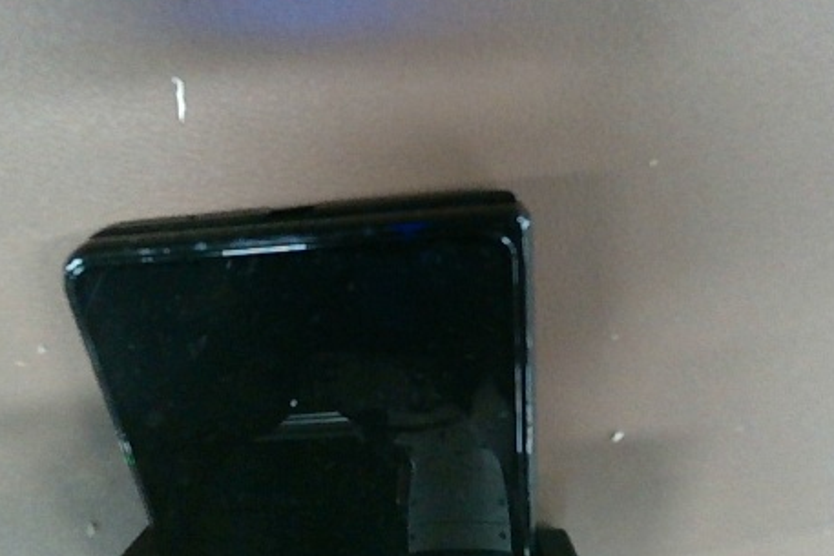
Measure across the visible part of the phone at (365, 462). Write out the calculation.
Physical size: about 7.2 cm
Edges: (131, 467), (531, 460)
Size in pixels = sqrt((531 - 131)^2 + (467 - 460)^2) = 400 px
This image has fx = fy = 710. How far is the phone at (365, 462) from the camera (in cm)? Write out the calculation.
Distance from the camera = focal length * physical size / size in pixels = 710 * 7.2 / 400 = 12.8 cm
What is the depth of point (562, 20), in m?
0.101
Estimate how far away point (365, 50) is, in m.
0.102
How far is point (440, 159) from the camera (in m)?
0.110
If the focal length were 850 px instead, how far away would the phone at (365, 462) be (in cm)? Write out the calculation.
Distance from the camera = focal length * physical size / size in pixels = 850 * 7.2 / 400 = 15.3 cm
